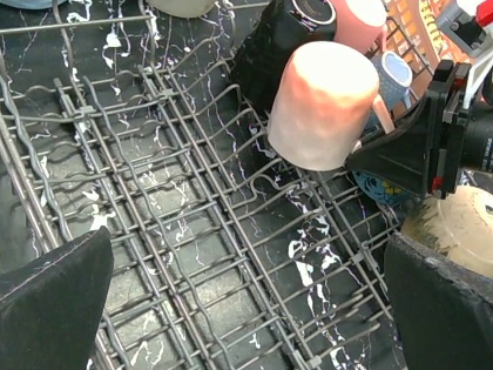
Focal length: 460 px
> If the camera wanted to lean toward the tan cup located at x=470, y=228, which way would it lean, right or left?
right
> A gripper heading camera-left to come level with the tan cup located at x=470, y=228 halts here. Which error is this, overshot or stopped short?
overshot
